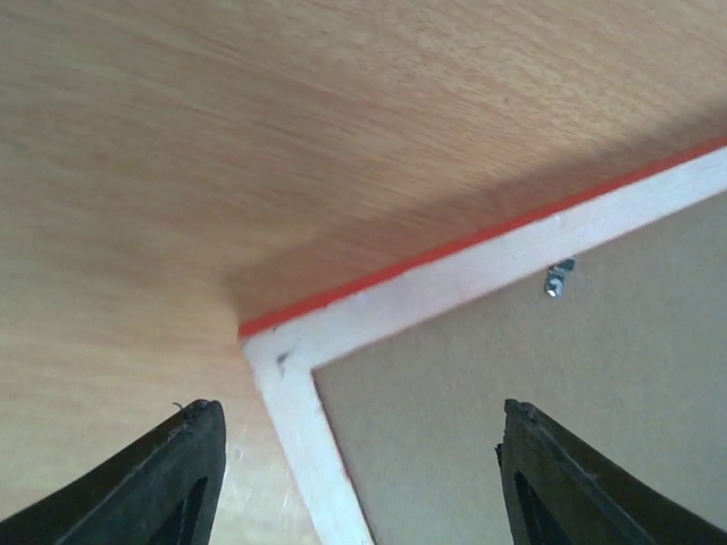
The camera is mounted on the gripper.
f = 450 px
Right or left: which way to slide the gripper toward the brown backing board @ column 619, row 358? right
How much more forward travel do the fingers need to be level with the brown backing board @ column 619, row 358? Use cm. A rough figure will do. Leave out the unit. 7
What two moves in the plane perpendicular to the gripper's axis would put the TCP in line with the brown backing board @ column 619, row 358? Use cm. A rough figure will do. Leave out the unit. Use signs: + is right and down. (10, 4)
